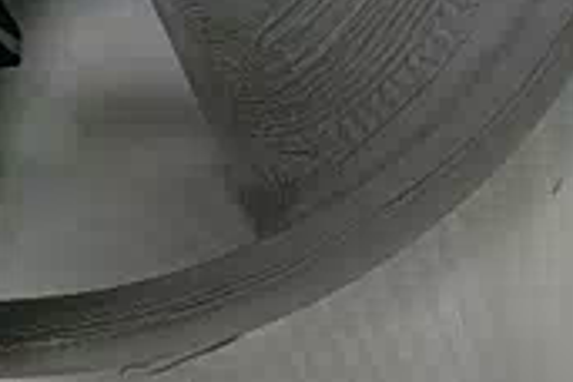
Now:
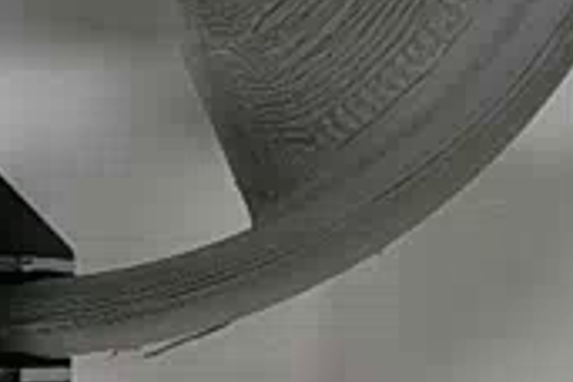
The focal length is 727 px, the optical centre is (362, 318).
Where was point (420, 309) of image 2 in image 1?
out of view
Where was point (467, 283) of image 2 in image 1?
out of view
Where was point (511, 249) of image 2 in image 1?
out of view
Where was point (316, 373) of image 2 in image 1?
[465, 371]
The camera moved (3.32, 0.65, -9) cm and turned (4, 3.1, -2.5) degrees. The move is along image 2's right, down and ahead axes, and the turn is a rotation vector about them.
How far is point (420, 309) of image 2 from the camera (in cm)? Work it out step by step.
Match in image 1: out of view, so can't triangulate
Depth by eye ~ 28.5 cm
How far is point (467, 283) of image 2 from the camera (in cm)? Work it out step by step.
Match in image 1: out of view, so can't triangulate
Depth by eye ~ 28.8 cm
